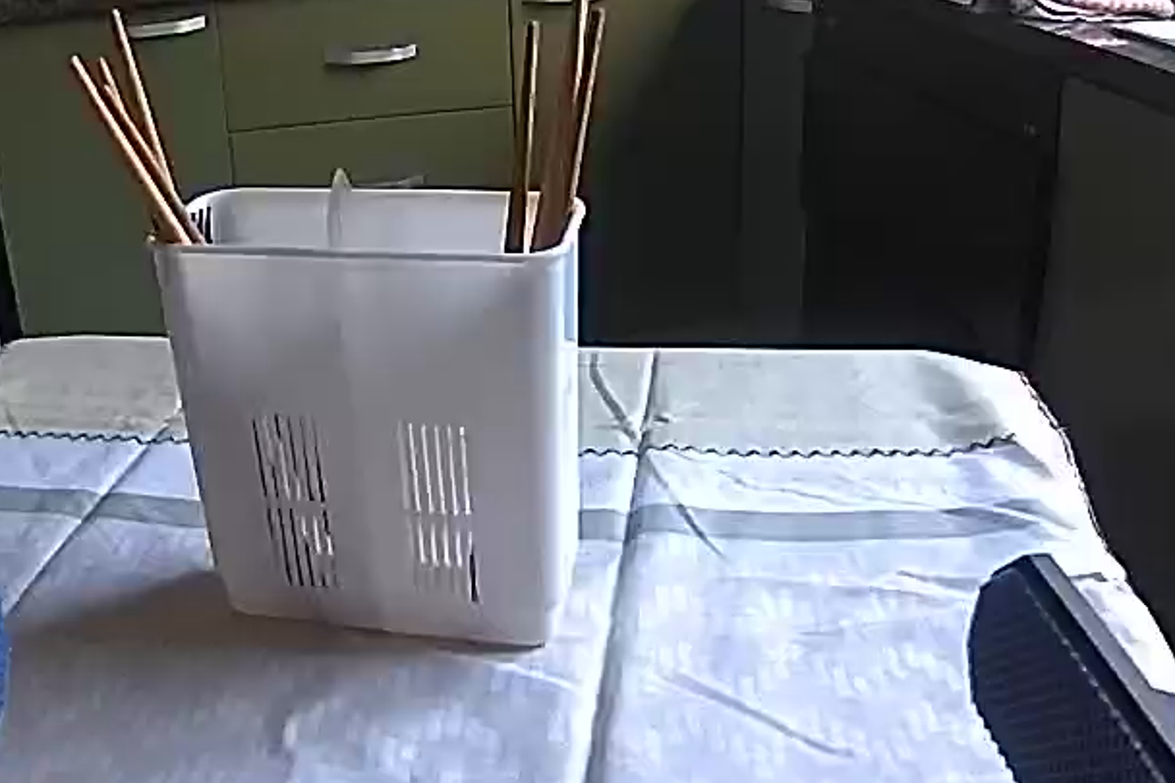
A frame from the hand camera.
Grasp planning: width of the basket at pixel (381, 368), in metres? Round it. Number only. 0.14
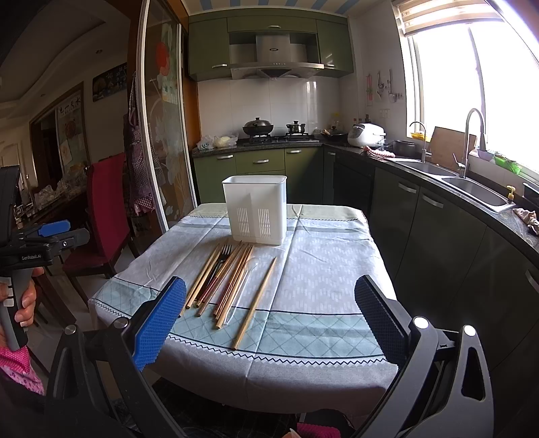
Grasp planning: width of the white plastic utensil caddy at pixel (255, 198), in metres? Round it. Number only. 0.14
